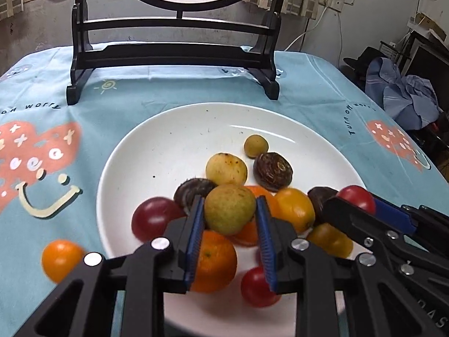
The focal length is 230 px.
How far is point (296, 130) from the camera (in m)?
0.28
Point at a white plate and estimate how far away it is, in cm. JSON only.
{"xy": [166, 150], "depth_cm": 23.4}
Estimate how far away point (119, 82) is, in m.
0.33
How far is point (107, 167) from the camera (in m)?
0.17
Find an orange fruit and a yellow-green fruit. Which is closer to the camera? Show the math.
Orange fruit: pixel (295, 205), depth ≈ 17.2 cm
Yellow-green fruit: pixel (230, 206), depth ≈ 10.6 cm
Comparison: 10.6 < 17.2
Closer: yellow-green fruit
